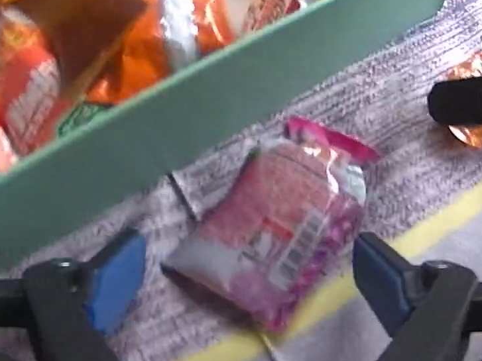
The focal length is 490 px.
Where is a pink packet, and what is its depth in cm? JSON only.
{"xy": [280, 225], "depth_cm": 17.4}
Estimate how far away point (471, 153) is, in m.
0.202
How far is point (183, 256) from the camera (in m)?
0.167
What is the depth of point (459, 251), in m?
0.178
